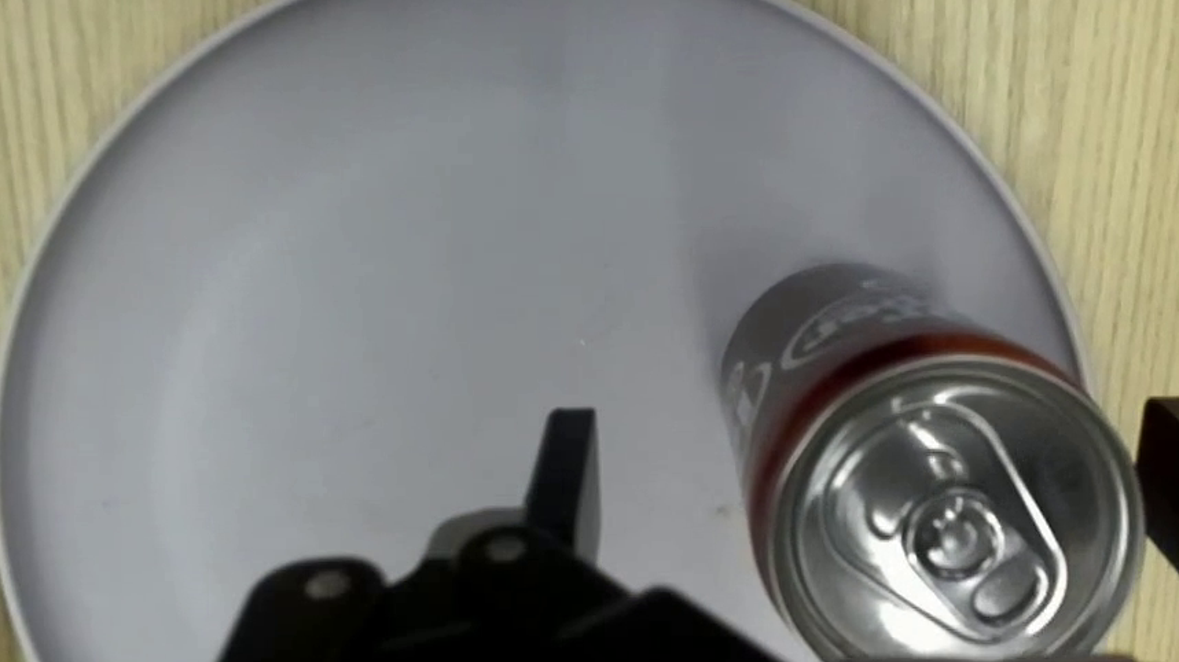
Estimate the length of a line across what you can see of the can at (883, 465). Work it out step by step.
Physical size: about 5.4 cm
Opposite edges: (742, 479), (1120, 442)
Apparent size = sqrt((1120 - 742)^2 + (479 - 442)^2) = 380 px
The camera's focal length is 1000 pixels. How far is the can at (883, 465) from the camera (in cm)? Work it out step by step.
Distance = focal length * physical size / apparent size = 1000 * 5.4 / 380 = 14.2 cm
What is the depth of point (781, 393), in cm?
16.1
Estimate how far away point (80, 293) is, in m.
0.237
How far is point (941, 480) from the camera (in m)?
0.143
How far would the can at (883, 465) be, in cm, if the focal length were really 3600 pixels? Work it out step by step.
Distance = focal length * physical size / apparent size = 3600 * 5.4 / 380 = 51.2 cm
